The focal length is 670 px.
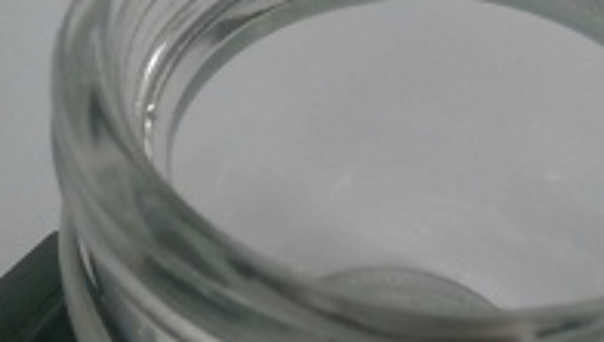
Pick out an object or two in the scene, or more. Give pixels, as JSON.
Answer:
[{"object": "clear glass screw-top jar", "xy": [460, 211]}]

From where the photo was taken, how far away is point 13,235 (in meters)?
0.166

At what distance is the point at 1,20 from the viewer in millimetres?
216

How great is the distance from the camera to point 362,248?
16.9 centimetres

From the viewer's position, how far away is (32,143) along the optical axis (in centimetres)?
18.4

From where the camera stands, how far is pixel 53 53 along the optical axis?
0.674 feet
